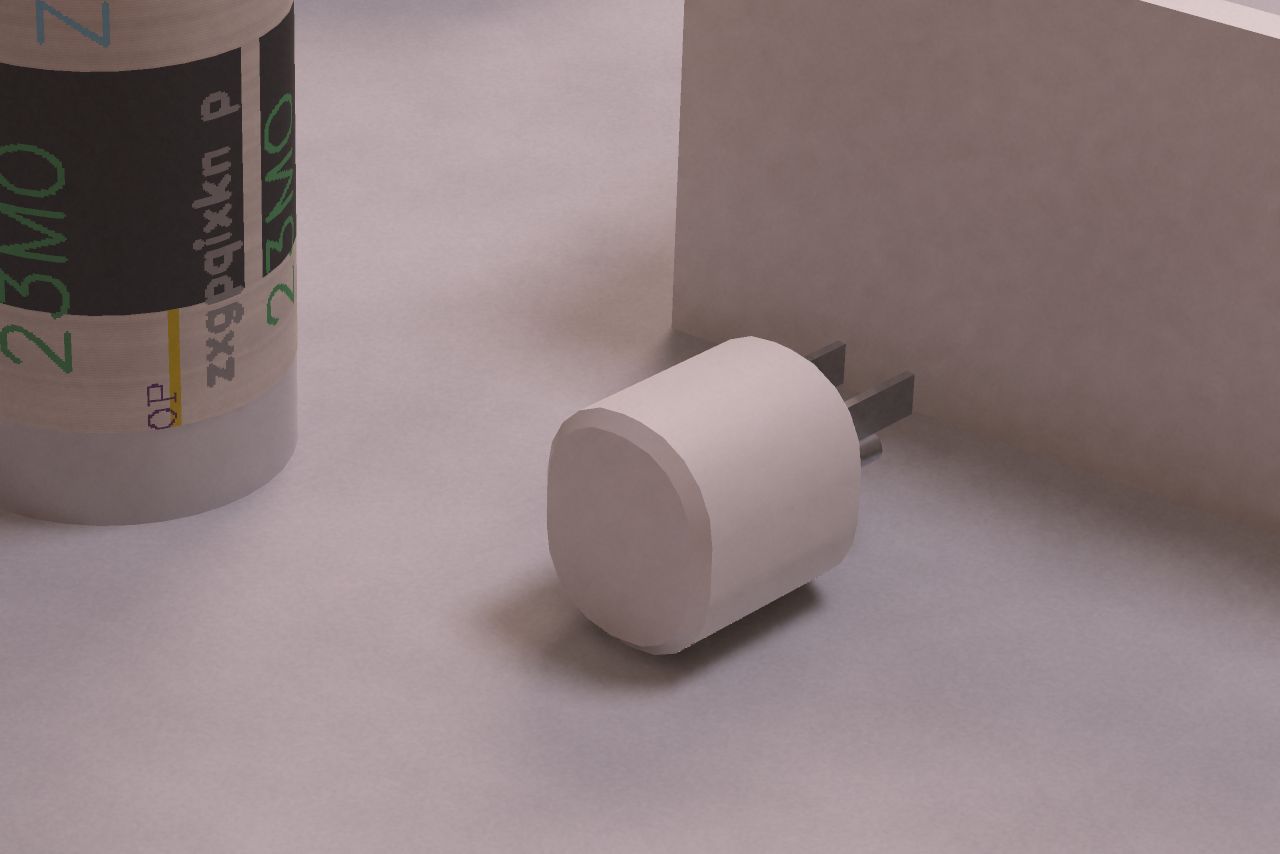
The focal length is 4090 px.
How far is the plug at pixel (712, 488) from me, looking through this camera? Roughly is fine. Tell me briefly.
Maybe 53 cm.
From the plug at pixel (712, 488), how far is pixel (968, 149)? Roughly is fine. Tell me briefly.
Roughly 8 cm.
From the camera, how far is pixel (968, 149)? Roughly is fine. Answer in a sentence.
That's 59 cm.
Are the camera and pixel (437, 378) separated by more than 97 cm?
no
